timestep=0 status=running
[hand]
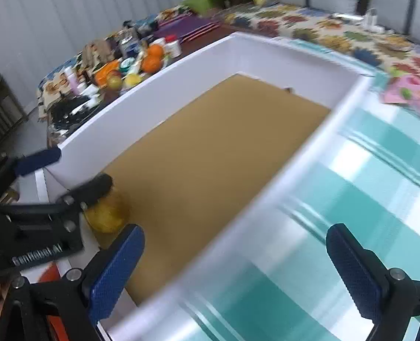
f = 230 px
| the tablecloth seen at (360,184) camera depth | 10.8 inches |
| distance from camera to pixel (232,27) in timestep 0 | 37.4 inches |
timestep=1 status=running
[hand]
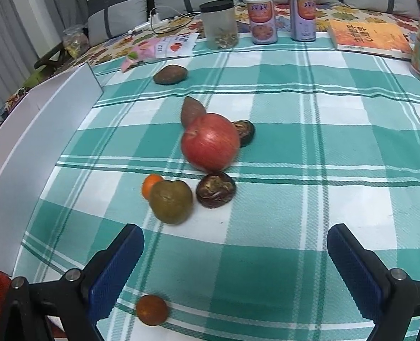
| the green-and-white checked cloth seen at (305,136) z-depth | 10.9 inches |
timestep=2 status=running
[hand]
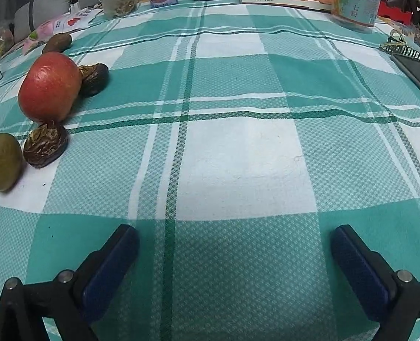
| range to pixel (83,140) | 6.4 inches |
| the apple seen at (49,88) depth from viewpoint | 5.7 inches |
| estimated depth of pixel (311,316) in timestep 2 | 3.2 inches |
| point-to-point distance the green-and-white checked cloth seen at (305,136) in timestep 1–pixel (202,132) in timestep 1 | 5.3 inches |
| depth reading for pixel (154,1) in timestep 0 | 86.1 inches |
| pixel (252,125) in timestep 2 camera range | 6.1 inches |
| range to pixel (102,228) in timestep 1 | 10.7 inches |
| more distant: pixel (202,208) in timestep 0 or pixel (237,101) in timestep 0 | pixel (237,101) in timestep 0 |
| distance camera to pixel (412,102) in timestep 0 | 12.1 inches |
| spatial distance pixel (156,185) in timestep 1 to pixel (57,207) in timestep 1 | 9.0 inches |
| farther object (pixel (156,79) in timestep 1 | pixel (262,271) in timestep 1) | pixel (156,79) in timestep 1 |
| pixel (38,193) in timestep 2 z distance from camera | 5.4 inches |
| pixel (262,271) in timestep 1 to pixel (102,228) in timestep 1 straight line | 8.1 inches |
